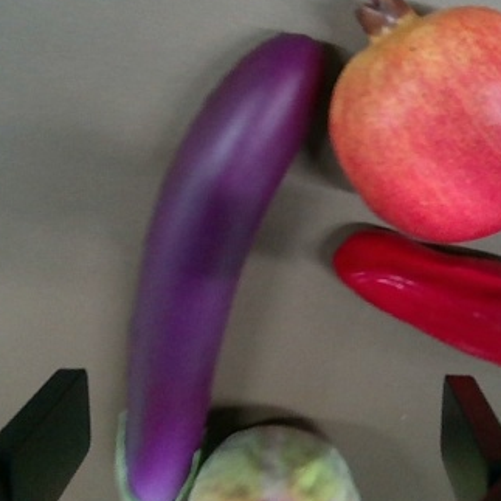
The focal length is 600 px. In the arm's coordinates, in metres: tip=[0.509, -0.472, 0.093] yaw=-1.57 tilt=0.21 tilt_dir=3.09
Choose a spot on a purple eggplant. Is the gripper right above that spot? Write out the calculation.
Purple eggplant: pixel (210, 269)
Going straight down, the gripper lands at: (282, 258)
Error right in the image ≈ -0.025 m
Error up in the image ≈ 0.013 m
Image right, in the arm's axes = (cos(yaw), sin(yaw)) = (cos(-1.57), sin(-1.57)) = (0.001, -1.000)
Image up, in the arm's axes = (-sin(yaw), cos(yaw)) = (1.000, 0.001)
Move = error right · image right + error up · image up = -0.025 · (0.001, -1.000) + 0.013 · (1.000, 0.001) = (0.013, 0.025) m
Target = tip + move = (0.509, -0.472) + (0.013, 0.025) = (0.522, -0.447) m
Distance to move = √(0.013² + 0.025²) = 0.028 m
Lined up (within 0.02 m)? 0.028 ≥ 0.02, so no
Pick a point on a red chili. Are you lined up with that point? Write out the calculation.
Red chili: pixel (494, 318)
Going straight down, the gripper lands at: (282, 258)
Error right in the image ≈ 0.083 m
Error up in the image ≈ -0.012 m
Image right, in the arm's axes = (cos(yaw), sin(yaw)) = (cos(-1.57), sin(-1.57)) = (0.001, -1.000)
Image up, in the arm's axes = (-sin(yaw), cos(yaw)) = (1.000, 0.001)
Move = error right · image right + error up · image up = 0.083 · (0.001, -1.000) + (-0.012) · (1.000, 0.001) = (-0.012, -0.083) m
Target = tip + move = (0.509, -0.472) + (-0.012, -0.083) = (0.497, -0.555) m
Distance to move = √((-0.012)² + (-0.083)²) = 0.084 m
Lined up (within 0.02 m)? 0.084 ≥ 0.02, so no
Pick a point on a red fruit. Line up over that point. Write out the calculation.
Red fruit: pixel (450, 120)
Going straight down, the gripper lands at: (282, 258)
Error right in the image ≈ 0.053 m
Error up in the image ≈ 0.074 m
Image right, in the arm's axes = (cos(yaw), sin(yaw)) = (cos(-1.57), sin(-1.57)) = (0.001, -1.000)
Image up, in the arm's axes = (-sin(yaw), cos(yaw)) = (1.000, 0.001)
Move = error right · image right + error up · image up = 0.053 · (0.001, -1.000) + 0.074 · (1.000, 0.001) = (0.074, -0.053) m
Target = tip + move = (0.509, -0.472) + (0.074, -0.053) = (0.583, -0.525) m
Distance to move = √(0.074² + (-0.053)²) = 0.091 m
Lined up already (within 0.02 m)? 0.091 ≥ 0.02, so no
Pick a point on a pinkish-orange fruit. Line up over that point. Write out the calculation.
Pinkish-orange fruit: pixel (272, 492)
Going straight down, the gripper lands at: (282, 258)
Error right in the image ≈ -0.004 m
Error up in the image ≈ -0.078 m
Image right, in the arm's axes = (cos(yaw), sin(yaw)) = (cos(-1.57), sin(-1.57)) = (0.001, -1.000)
Image up, in the arm's axes = (-sin(yaw), cos(yaw)) = (1.000, 0.001)
Move = error right · image right + error up · image up = -0.004 · (0.001, -1.000) + (-0.078) · (1.000, 0.001) = (-0.078, 0.004) m
Target = tip + move = (0.509, -0.472) + (-0.078, 0.004) = (0.431, -0.468) m
Distance to move = √((-0.078)² + 0.004²) = 0.078 m
Lined up already (within 0.02 m)? 0.078 ≥ 0.02, so no
